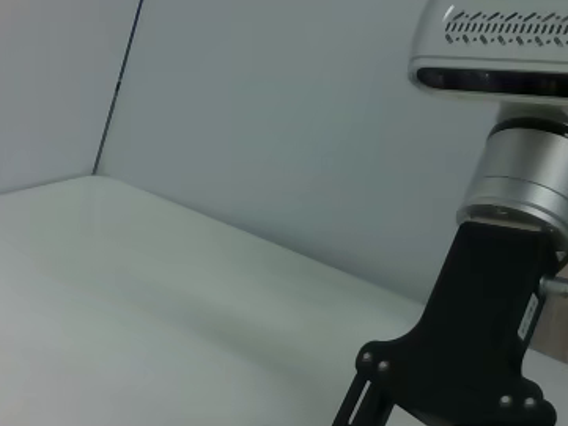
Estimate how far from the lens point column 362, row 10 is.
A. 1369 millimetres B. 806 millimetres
B.
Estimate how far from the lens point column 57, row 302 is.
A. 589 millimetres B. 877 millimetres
A.
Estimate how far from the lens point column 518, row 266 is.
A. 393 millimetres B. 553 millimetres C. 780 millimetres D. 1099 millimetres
A.
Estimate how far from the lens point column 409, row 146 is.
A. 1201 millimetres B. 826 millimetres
B.
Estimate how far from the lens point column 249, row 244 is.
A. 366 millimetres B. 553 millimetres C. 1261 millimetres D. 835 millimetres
D.
